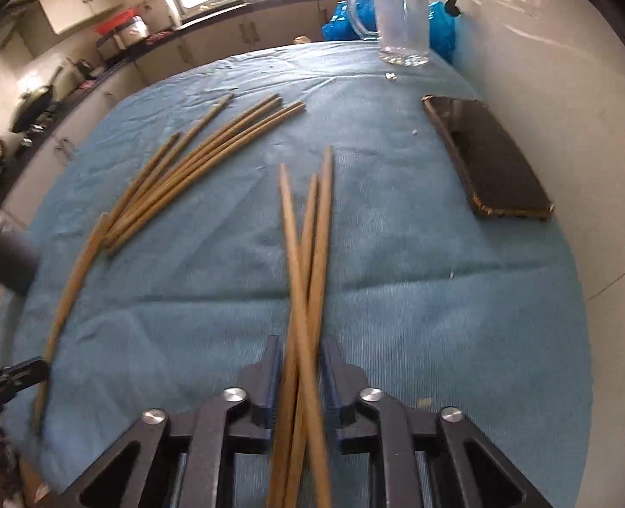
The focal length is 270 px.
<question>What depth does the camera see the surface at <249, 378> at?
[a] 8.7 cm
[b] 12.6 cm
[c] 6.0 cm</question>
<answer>a</answer>
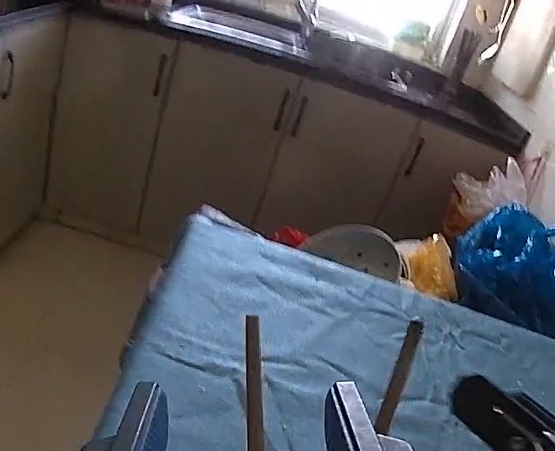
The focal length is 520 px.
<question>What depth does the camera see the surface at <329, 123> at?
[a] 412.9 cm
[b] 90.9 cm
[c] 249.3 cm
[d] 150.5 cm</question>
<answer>d</answer>
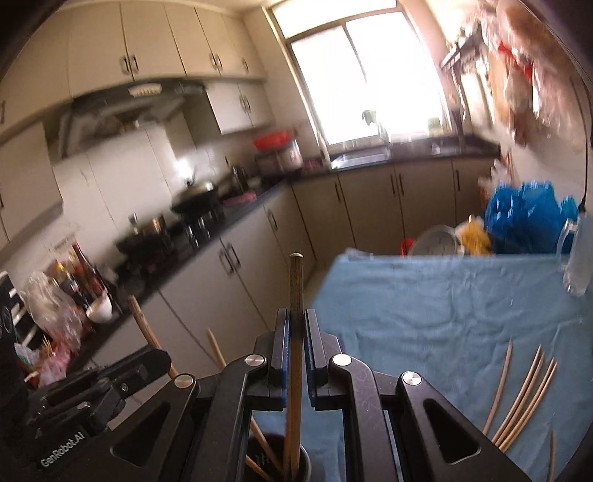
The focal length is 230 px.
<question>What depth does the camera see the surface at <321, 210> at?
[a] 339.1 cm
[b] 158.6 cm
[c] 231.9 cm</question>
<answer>b</answer>
